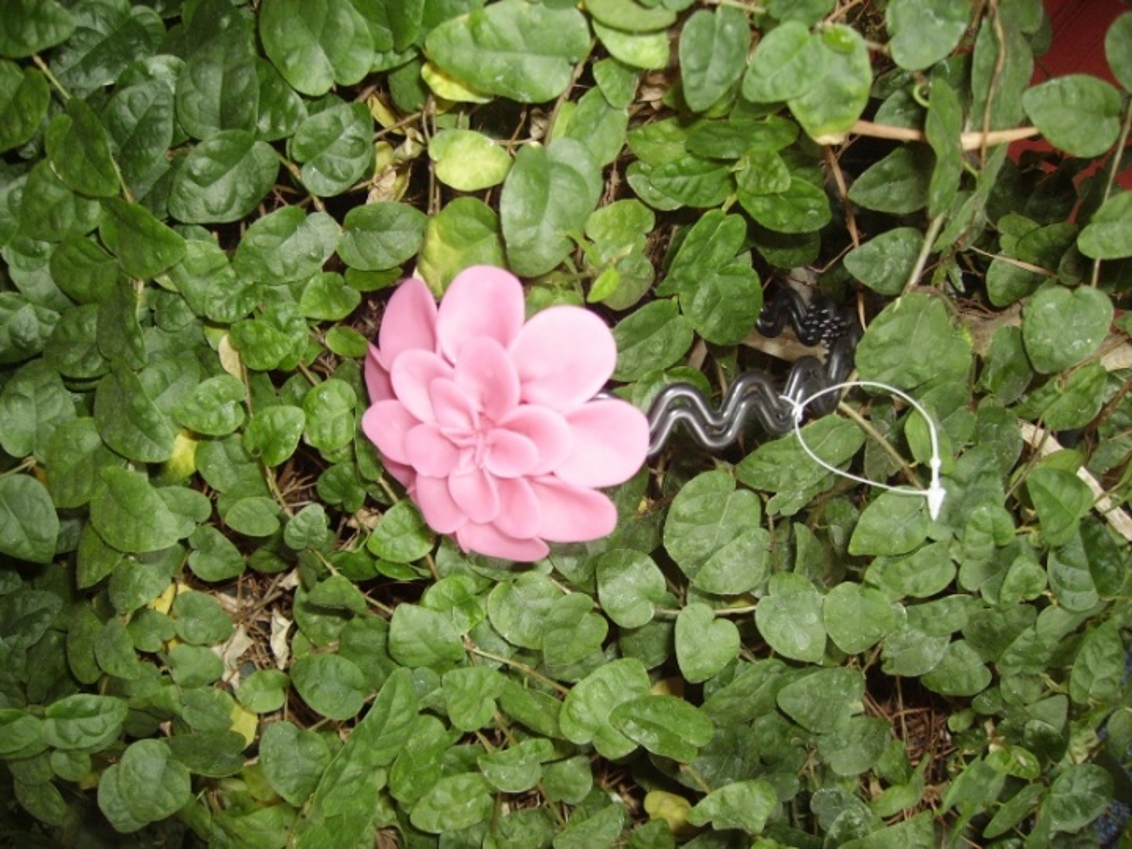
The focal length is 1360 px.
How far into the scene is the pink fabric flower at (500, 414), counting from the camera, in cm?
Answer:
33.5
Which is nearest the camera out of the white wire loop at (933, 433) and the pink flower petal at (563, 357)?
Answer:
pink flower petal
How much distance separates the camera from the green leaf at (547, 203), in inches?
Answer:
13.8
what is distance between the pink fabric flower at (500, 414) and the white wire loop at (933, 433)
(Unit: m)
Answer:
0.130
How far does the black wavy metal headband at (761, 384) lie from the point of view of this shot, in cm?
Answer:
37.0
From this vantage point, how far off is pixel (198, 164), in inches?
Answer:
14.2
